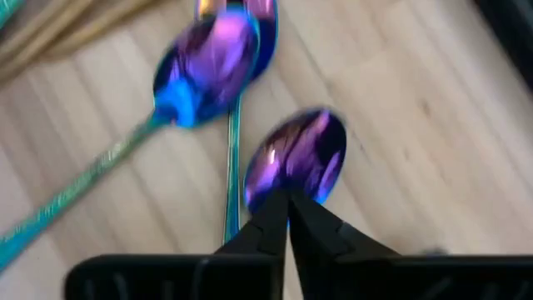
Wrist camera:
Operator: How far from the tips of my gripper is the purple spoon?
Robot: 0.9 inches
